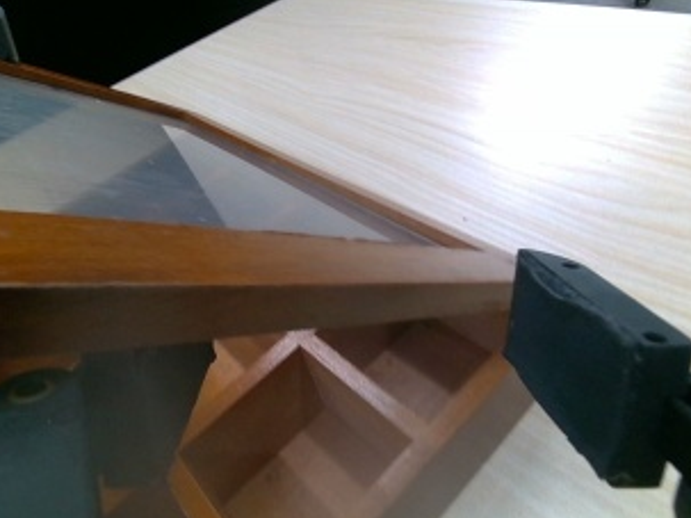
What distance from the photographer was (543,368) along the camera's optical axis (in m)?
0.090

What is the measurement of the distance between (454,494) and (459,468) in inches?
0.72

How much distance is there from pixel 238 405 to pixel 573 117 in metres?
0.298

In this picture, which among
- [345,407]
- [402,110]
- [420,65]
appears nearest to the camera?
[345,407]

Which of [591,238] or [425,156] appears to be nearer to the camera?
[591,238]

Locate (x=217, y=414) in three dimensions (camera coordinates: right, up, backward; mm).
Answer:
(-45, -54, -170)

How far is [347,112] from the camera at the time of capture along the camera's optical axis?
41.2cm

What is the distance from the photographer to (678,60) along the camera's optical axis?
36.9cm

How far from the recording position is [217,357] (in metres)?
0.253

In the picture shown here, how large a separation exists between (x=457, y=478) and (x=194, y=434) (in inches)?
3.67

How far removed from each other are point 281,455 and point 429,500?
0.224 ft

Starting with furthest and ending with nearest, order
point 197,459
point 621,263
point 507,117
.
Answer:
point 507,117, point 621,263, point 197,459

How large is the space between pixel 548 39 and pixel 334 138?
0.693 ft

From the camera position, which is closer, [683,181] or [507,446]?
[507,446]

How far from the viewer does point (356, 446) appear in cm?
20.5

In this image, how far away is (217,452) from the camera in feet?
0.585

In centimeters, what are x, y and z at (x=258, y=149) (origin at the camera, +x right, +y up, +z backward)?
(-5.6, 7.1, -31.8)

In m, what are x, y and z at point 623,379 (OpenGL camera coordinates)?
(0.038, -0.017, -0.071)

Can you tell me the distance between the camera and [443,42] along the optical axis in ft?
1.543

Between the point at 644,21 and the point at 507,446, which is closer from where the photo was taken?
the point at 507,446

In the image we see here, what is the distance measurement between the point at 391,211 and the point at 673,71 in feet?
0.882

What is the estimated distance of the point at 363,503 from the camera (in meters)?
0.142

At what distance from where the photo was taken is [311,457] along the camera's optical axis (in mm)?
205
